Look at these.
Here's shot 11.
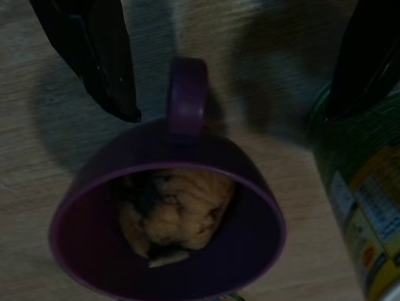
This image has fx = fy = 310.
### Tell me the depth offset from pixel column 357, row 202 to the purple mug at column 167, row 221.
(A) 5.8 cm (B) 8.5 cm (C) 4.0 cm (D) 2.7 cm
(C) 4.0 cm

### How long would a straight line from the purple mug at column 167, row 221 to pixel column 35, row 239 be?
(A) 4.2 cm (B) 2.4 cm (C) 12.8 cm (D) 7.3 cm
(C) 12.8 cm

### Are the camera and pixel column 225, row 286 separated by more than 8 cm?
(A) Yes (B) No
(A) Yes

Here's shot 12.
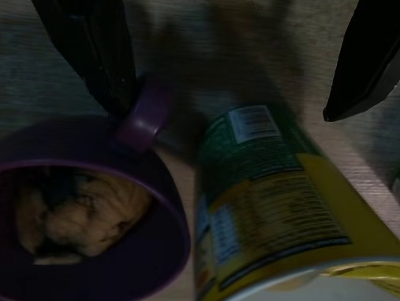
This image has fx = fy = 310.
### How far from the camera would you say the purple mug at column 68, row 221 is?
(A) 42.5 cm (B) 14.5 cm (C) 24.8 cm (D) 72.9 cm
(B) 14.5 cm

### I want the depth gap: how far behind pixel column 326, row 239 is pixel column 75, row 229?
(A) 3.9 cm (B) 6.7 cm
(B) 6.7 cm

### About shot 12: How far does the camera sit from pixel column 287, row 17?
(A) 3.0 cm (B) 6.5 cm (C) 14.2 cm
(C) 14.2 cm

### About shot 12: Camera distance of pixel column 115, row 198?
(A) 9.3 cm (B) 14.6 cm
(B) 14.6 cm

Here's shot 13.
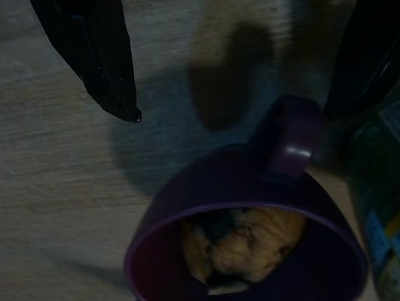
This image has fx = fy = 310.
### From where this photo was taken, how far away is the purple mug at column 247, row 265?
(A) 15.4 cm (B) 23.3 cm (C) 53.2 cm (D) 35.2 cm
(A) 15.4 cm

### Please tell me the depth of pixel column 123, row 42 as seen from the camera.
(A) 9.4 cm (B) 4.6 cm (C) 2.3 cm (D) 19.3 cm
(A) 9.4 cm

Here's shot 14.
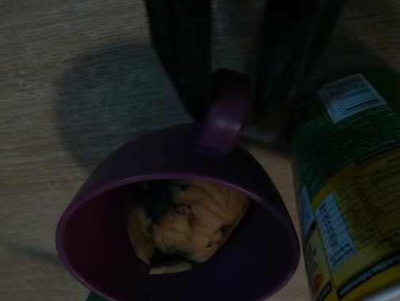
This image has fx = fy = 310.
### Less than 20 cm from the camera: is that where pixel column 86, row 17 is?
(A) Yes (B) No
(A) Yes

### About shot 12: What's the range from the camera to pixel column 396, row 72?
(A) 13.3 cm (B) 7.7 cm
(B) 7.7 cm

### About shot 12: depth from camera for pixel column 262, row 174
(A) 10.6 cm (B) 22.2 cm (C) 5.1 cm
(A) 10.6 cm

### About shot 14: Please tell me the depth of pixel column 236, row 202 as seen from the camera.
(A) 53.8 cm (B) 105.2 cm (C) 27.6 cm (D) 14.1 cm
(D) 14.1 cm

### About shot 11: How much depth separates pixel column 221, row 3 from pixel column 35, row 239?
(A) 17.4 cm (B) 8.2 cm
(B) 8.2 cm

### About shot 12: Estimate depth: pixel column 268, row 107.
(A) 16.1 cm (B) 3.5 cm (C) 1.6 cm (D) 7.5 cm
(A) 16.1 cm

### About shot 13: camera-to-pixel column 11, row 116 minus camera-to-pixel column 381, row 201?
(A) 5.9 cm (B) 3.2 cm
(A) 5.9 cm

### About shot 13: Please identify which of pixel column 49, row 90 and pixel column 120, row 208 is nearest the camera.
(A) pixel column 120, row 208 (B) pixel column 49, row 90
(B) pixel column 49, row 90

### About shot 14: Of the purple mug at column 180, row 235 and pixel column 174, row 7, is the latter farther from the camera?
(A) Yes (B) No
(B) No

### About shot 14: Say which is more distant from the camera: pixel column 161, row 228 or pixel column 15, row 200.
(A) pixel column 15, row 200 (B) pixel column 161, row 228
(A) pixel column 15, row 200

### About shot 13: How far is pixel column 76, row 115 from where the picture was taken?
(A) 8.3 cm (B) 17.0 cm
(B) 17.0 cm

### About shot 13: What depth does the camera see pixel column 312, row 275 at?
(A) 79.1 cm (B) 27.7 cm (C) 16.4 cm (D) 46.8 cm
(C) 16.4 cm

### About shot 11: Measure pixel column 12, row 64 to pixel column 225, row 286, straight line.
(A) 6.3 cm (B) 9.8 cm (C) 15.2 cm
(C) 15.2 cm

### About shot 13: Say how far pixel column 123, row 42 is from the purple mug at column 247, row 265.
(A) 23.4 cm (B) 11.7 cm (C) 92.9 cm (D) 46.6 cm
(B) 11.7 cm

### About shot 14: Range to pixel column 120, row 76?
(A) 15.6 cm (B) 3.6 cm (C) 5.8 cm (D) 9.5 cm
(A) 15.6 cm

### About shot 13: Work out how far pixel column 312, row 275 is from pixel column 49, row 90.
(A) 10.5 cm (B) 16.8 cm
(B) 16.8 cm

